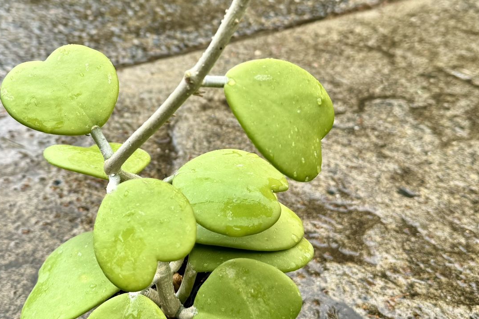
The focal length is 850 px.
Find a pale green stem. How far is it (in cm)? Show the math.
Position in the image: (167, 290)
Opposite edges: (160, 261), (172, 316)
Apparent size = sqrt((172 - 160)^2 + (316 - 261)^2) = 56 px
True size: about 3.1 cm
Distance from the camera = focal length * true size / apparent size = 850 * 3.1 / 56 = 47.1 cm
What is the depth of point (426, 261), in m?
0.612
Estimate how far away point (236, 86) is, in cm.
40.8
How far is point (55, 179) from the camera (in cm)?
70.7
